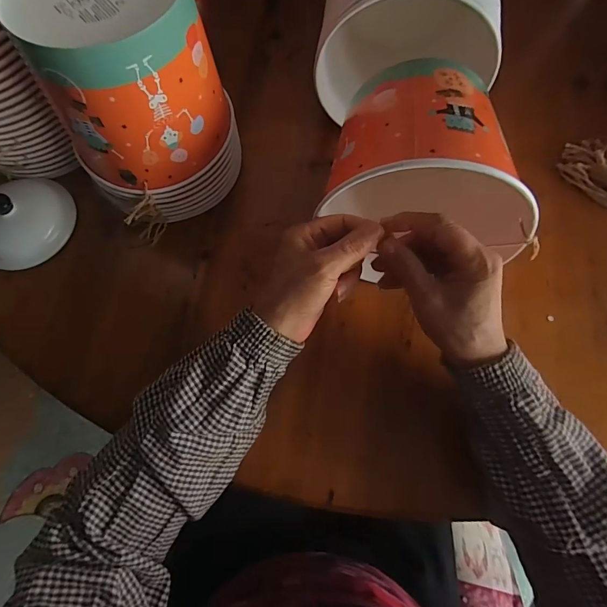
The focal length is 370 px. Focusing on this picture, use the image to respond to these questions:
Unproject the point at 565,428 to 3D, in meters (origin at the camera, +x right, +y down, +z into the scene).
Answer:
(0.178, 0.084, 0.276)

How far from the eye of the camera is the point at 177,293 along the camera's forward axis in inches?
14.57

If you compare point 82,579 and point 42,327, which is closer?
point 82,579

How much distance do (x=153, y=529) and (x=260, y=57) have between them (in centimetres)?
52.5

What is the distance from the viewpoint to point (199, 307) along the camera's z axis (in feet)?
1.211

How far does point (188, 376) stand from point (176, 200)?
0.189 metres

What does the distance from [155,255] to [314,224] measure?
193 mm

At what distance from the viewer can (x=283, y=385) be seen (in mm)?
343

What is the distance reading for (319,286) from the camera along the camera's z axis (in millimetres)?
263

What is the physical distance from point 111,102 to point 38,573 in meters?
0.318

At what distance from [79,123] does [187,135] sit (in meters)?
0.083

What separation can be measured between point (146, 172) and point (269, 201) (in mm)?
136

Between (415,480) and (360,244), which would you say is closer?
(360,244)

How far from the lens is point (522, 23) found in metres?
0.580

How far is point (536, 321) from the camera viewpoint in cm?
38.1

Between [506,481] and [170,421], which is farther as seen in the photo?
[506,481]

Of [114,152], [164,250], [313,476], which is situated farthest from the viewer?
[164,250]

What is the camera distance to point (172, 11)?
0.223 m

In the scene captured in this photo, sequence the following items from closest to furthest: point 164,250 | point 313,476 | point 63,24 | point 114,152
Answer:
point 63,24 → point 114,152 → point 313,476 → point 164,250

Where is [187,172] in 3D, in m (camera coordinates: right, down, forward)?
(-0.111, -0.125, 0.329)

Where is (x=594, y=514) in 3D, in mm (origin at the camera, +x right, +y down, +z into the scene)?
(188, 136, 269)

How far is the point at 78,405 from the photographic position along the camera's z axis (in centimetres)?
33.0

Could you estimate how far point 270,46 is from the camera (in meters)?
0.460
